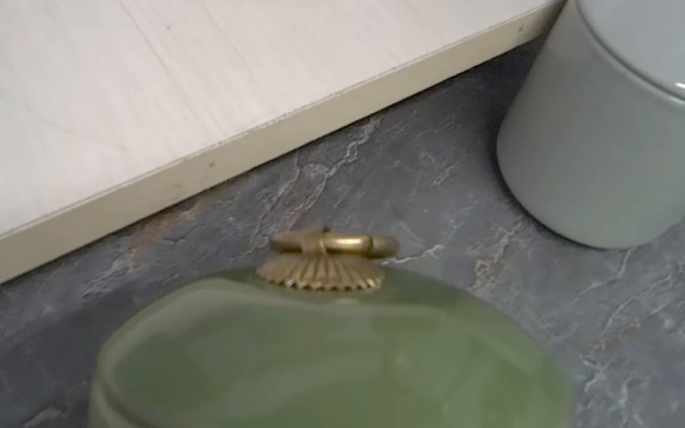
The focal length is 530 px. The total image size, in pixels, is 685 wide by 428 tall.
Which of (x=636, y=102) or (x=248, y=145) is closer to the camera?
(x=248, y=145)

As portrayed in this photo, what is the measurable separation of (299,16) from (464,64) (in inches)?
2.32

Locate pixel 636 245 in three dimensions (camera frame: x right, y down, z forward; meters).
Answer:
(0.117, 0.011, 0.224)

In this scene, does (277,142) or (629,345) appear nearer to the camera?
(277,142)

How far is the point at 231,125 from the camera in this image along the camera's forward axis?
0.448 feet

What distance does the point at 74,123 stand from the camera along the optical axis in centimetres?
12.8

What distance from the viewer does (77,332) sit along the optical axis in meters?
0.163

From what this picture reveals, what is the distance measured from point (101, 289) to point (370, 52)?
0.114 metres

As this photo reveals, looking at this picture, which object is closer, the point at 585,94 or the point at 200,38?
the point at 200,38

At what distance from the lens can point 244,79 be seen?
0.480 ft

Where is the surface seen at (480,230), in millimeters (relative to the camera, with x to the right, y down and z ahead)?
(53, 6, 213)

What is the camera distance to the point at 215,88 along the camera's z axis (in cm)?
14.2

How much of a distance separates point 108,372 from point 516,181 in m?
0.179

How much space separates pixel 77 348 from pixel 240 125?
0.086 metres

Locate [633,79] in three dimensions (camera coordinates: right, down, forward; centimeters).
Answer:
(8.4, -3.7, 16.0)

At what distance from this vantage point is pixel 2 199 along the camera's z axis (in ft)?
0.372

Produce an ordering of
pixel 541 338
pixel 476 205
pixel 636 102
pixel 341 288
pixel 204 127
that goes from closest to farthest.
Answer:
pixel 341 288 → pixel 204 127 → pixel 636 102 → pixel 541 338 → pixel 476 205

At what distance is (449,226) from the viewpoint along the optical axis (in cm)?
21.1

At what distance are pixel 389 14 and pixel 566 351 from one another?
0.124 metres

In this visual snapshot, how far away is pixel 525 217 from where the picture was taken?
0.724 feet

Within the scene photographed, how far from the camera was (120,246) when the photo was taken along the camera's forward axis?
18.2 centimetres

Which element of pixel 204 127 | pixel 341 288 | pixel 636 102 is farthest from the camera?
pixel 636 102

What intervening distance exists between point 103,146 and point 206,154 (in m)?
0.025
